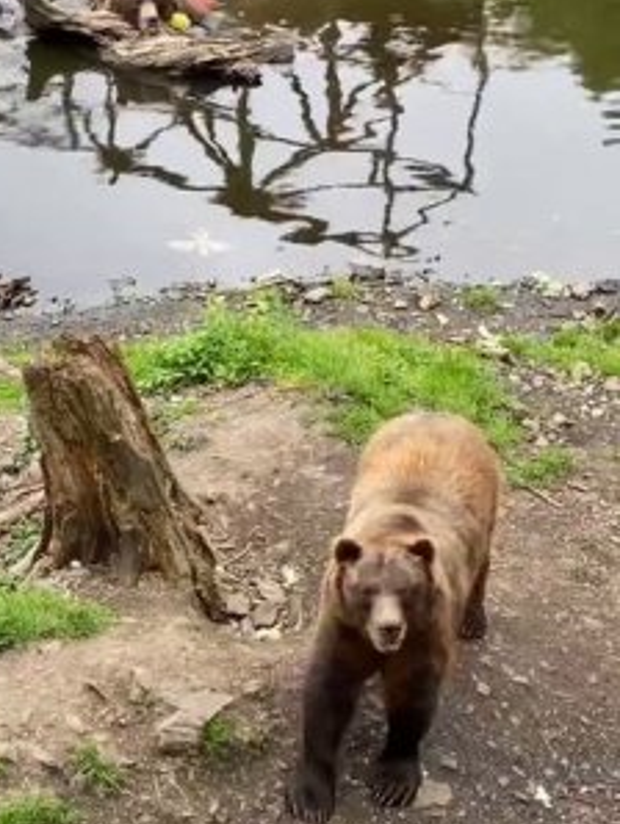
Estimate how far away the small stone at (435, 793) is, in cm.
540.2
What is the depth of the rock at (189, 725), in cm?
533.2
